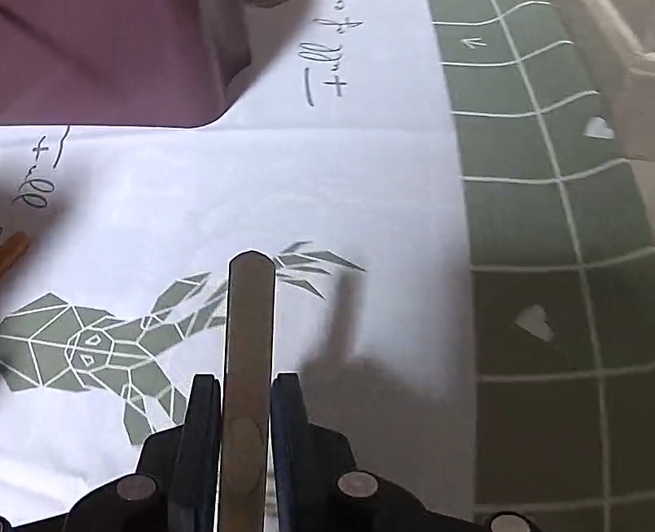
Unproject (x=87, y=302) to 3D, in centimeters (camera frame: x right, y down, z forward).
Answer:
(-10.4, 1.6, 20.0)

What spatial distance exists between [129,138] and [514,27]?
0.248m

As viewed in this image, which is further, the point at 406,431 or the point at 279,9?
the point at 279,9

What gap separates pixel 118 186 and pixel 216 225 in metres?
0.063

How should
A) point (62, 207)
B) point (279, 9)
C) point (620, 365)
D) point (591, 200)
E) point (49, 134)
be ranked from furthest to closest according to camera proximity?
point (279, 9) > point (49, 134) > point (62, 207) > point (591, 200) > point (620, 365)

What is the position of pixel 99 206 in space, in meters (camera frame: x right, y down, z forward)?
(-0.113, -0.030, 0.231)

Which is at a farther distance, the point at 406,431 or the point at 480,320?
the point at 480,320

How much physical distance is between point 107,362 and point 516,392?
0.514 ft

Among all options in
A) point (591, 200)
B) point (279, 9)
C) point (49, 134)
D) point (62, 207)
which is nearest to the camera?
point (591, 200)

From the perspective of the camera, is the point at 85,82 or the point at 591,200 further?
the point at 85,82

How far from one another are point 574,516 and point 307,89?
242 millimetres

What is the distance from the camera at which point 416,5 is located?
316 millimetres

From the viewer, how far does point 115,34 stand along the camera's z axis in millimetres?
208

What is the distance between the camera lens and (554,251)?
0.197 m

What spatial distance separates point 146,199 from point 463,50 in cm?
20.7

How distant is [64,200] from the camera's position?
0.775ft

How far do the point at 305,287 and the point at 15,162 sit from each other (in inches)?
7.84

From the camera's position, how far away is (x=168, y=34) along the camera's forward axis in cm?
20.7

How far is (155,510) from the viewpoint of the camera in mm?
68

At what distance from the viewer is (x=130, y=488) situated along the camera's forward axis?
7.2 centimetres

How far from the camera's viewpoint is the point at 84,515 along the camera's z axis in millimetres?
64

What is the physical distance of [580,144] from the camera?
0.715 feet

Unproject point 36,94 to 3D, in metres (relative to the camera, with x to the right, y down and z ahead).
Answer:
(-0.169, -0.103, 0.248)
